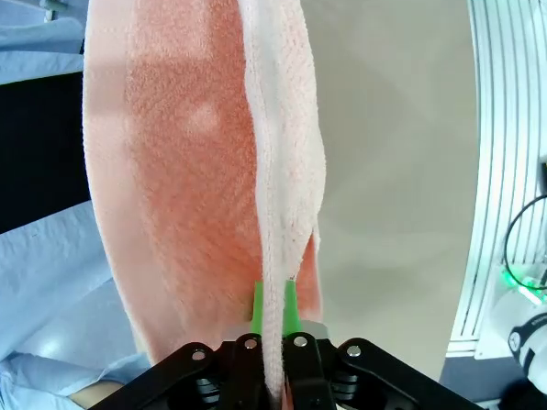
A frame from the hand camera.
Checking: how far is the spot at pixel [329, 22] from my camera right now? It's roughly 41.9 centimeters from the lens.
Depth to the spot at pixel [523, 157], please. 52.7 centimeters.
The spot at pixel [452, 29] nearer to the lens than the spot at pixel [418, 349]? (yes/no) yes
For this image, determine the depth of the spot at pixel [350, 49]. The depth is 42.2 centimeters.
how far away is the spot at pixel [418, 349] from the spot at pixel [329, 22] My estimate is 53.6 centimeters.
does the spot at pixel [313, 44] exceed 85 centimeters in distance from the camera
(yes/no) no
